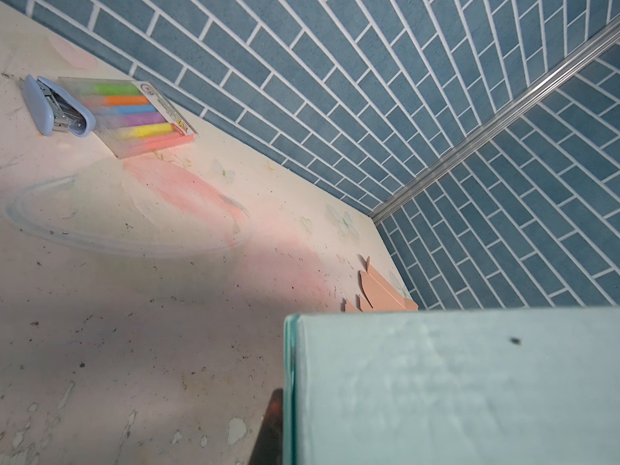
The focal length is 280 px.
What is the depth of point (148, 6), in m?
0.403
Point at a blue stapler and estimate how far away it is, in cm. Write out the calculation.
Location: (59, 112)
Endpoints: (38, 127), (68, 92)
Size in pixels = sqrt((68 - 38)**2 + (127 - 92)**2) = 46 px
Real size ~ 4.8 cm
Depth = focal length * real size / size in pixels = 280 * 4.8 / 46 = 29.2 cm
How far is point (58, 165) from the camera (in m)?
0.272
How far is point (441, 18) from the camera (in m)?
0.529
